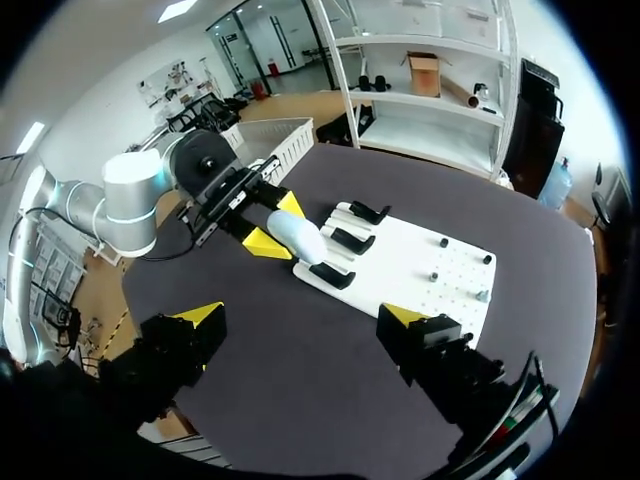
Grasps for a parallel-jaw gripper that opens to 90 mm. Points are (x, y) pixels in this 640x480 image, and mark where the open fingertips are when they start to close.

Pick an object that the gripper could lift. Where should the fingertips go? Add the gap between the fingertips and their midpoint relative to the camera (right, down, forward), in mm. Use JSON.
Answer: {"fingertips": [[346, 257], [359, 235]], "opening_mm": 43, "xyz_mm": [69, 19, 313]}

